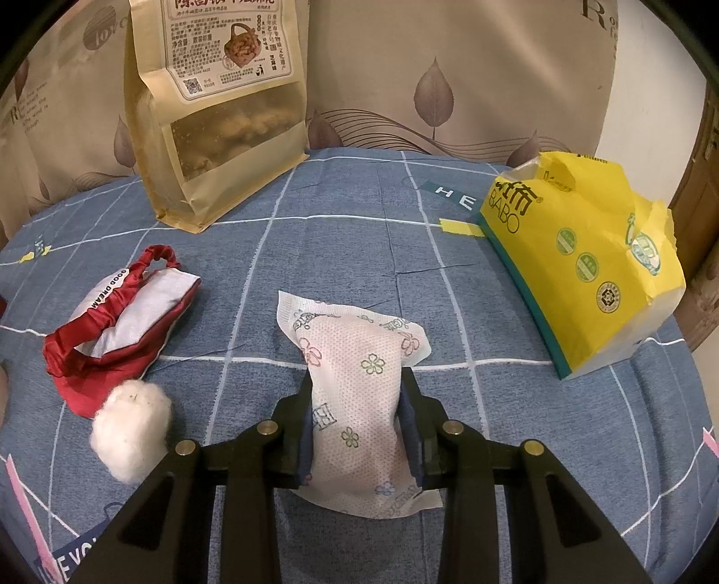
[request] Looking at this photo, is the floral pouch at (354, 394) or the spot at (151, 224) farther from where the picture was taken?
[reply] The spot at (151, 224).
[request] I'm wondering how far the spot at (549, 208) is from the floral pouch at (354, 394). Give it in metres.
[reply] Roughly 0.155 metres.
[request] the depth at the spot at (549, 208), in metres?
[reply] Roughly 0.134 metres.
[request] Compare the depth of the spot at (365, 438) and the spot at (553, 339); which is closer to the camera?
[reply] The spot at (365, 438).
